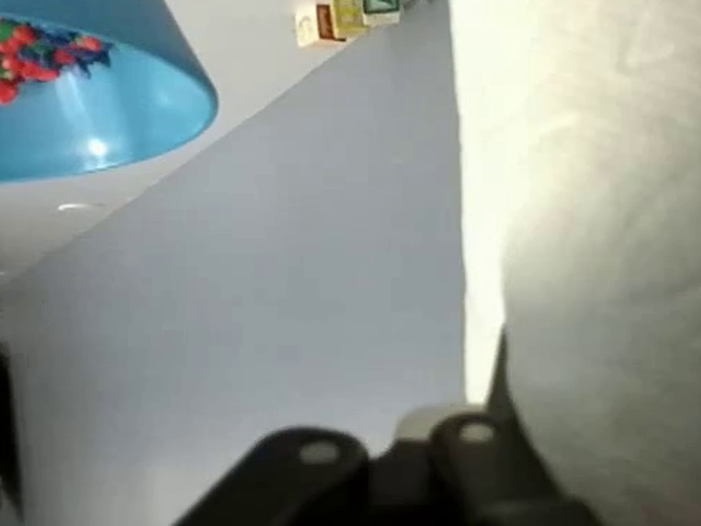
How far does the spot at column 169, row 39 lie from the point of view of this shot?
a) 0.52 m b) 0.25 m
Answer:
b) 0.25 m
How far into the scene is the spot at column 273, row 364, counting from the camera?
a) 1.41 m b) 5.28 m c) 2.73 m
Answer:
a) 1.41 m
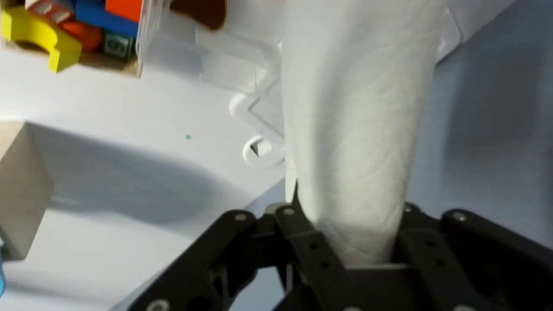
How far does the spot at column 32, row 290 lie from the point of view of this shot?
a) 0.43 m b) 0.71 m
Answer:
b) 0.71 m
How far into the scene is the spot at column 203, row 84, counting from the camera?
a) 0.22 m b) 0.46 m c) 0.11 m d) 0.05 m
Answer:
b) 0.46 m
